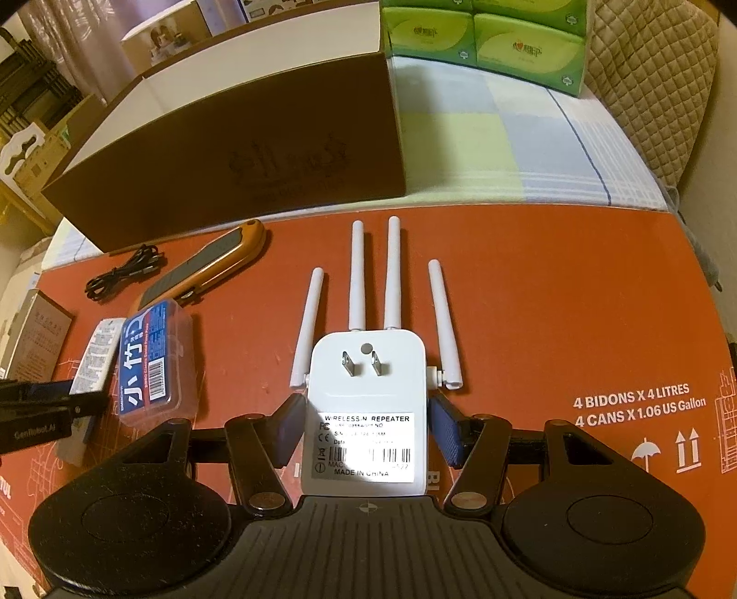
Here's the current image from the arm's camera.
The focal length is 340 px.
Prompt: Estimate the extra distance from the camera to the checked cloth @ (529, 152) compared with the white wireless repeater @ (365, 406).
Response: From the viewpoint, the checked cloth @ (529, 152) is farther than the white wireless repeater @ (365, 406) by approximately 12.1 cm.

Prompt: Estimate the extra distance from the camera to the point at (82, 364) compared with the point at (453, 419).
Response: From the viewpoint, the point at (82, 364) is farther than the point at (453, 419) by approximately 12.4 cm.

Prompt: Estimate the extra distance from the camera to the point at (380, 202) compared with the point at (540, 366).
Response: From the viewpoint, the point at (380, 202) is farther than the point at (540, 366) by approximately 7.6 cm.

